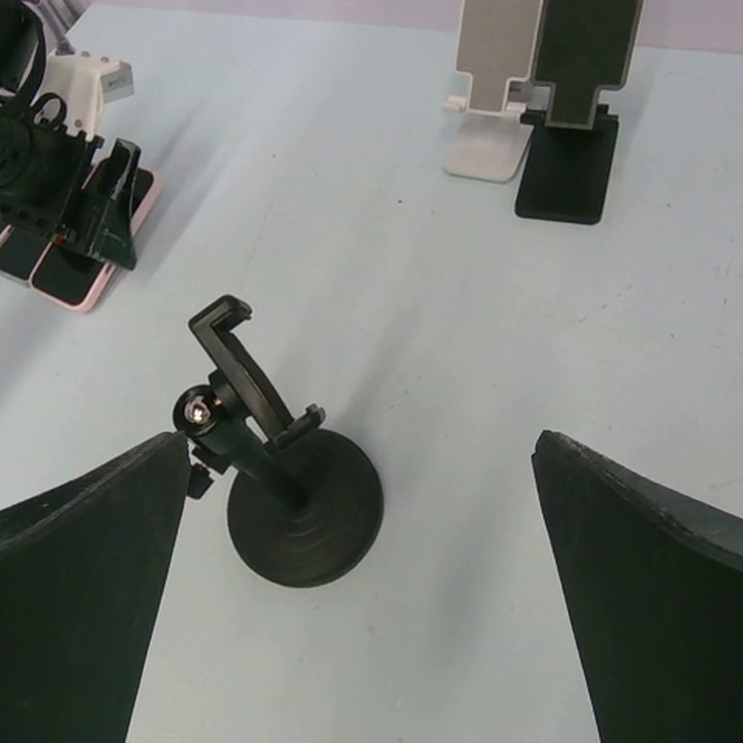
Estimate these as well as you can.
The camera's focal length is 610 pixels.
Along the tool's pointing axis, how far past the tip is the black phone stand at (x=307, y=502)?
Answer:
11.6 centimetres
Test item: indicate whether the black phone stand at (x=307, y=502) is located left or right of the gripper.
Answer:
left
